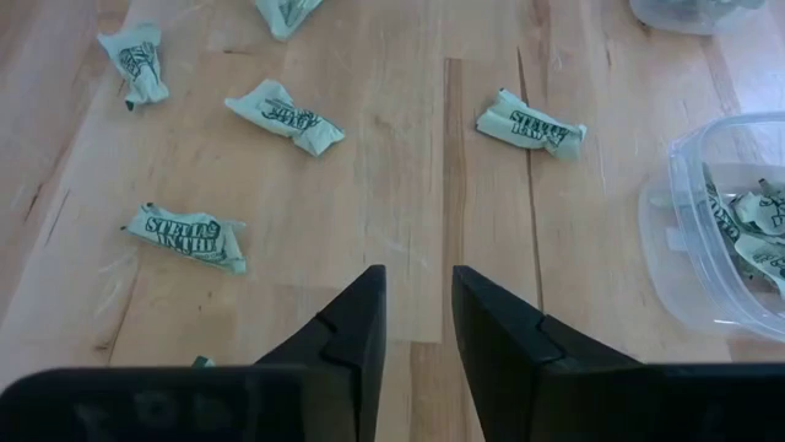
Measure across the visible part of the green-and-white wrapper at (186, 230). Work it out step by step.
Physical size ≈ 4.5 cm
Edge pixels: (138, 213), (238, 248)
Size in the image = √((238 - 138)² + (248 - 213)²) = 106 px
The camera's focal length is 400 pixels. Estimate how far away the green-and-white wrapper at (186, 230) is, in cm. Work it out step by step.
Distance from the camera = focal length · physical size / size in the image = 400 · 4.5 / 106 = 17.0 cm
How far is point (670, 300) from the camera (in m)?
0.18
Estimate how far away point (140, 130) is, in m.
0.19
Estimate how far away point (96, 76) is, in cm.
20.2
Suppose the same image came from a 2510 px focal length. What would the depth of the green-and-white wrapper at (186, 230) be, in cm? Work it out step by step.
Distance from the camera = focal length · physical size / size in the image = 2510 · 4.5 / 106 = 106.6 cm
